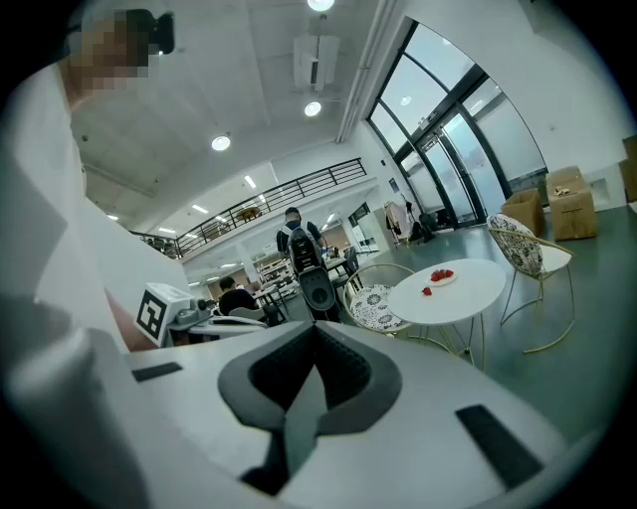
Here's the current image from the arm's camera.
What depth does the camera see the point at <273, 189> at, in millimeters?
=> 4940
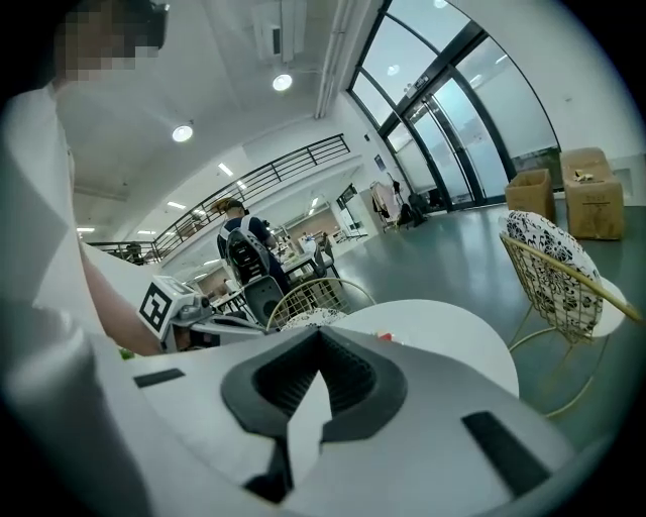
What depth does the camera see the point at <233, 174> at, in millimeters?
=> 4165
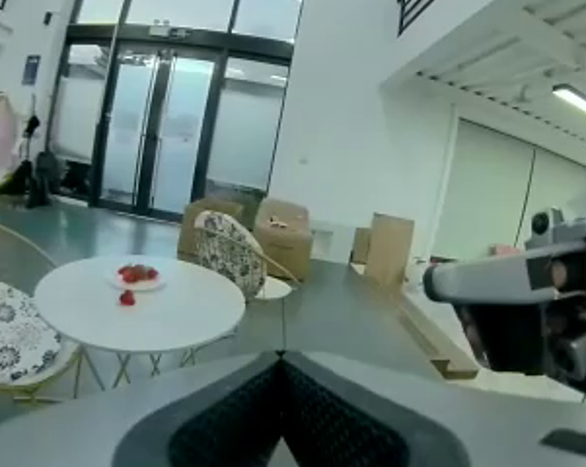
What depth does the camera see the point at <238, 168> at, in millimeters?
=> 3896
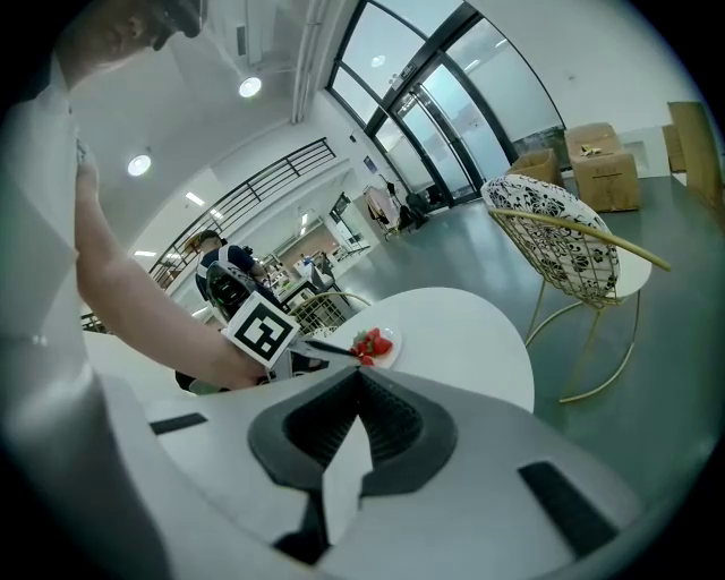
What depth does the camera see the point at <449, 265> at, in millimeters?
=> 1929
